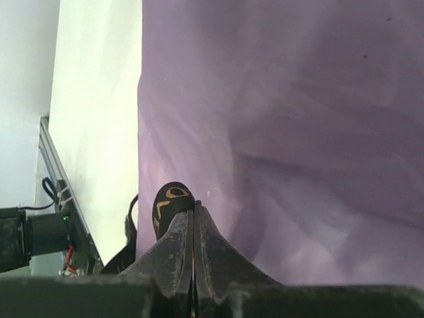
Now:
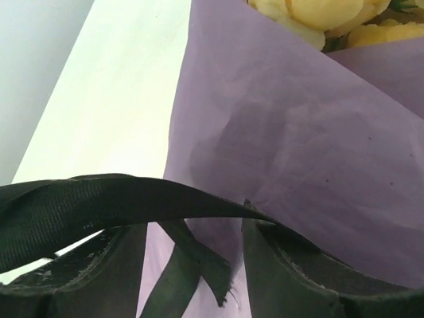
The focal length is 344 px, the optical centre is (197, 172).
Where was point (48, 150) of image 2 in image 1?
[72, 35]
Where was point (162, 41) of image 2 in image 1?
out of view
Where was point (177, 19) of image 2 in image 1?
out of view
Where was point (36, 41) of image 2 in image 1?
out of view
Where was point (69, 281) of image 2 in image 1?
on the gripper
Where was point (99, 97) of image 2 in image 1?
out of view
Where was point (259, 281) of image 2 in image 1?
on the gripper
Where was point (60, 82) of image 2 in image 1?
out of view
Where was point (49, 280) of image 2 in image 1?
on the gripper
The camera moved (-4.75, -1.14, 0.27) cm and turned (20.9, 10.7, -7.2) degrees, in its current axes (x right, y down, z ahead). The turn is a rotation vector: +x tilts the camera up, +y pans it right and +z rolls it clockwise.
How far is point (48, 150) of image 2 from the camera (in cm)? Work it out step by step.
Same point in image 1: (72, 35)
Lens distortion: small
Without the rotation = (72, 35) rotated by (-20.9, -10.7, 7.2) degrees = (18, 143)
Parallax in x = 18 − 48 = -30 px
Pixels from centre = 18 − 197 = -179 px
Depth = (focal length × move right − pixels from centre × move ahead) ÷ parallax = (344 × (-4.75) − (-179) × 0.27) ÷ (-30) = (-1634 − (-48.33)) ÷ (-30) = -1585.67 ÷ (-30) = 52.9 cm
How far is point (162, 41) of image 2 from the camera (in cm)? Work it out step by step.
Same point in image 1: out of view, so can't triangulate
Depth by eye ≈ 37.3 cm
